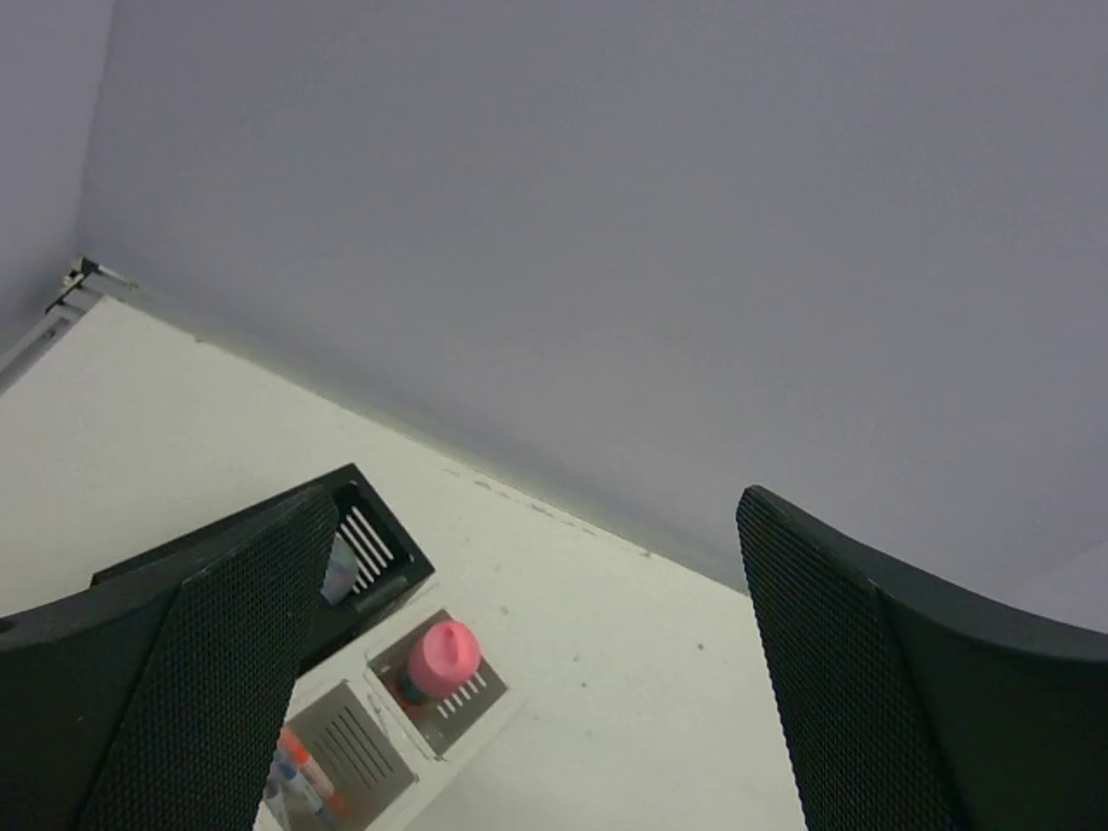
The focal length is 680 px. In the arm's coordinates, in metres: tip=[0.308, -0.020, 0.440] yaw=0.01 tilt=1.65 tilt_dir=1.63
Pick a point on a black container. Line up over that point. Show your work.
Black container: at (385, 542)
Going straight down, the gripper lands: below the picture
Offset right in the picture ≈ 0.051 m
Offset up in the picture ≈ 0.219 m
Picture right, in the arm's axes = (cos(yaw), sin(yaw)) = (cos(0.01), sin(0.01)) = (1.000, 0.010)
Picture up, in the arm's axes = (-sin(yaw), cos(yaw)) = (-0.010, 1.000)
Move = offset right · picture right + offset up · picture up = 0.051 · (1.000, 0.010) + 0.219 · (-0.010, 1.000) = (0.049, 0.220) m
Target = tip + move = (0.308, -0.020) + (0.049, 0.220) = (0.357, 0.200) m
Length of the move = √(0.049² + 0.220²) = 0.225 m
Lined up before moving (within 0.02 m)? 0.225 ≥ 0.02, so no
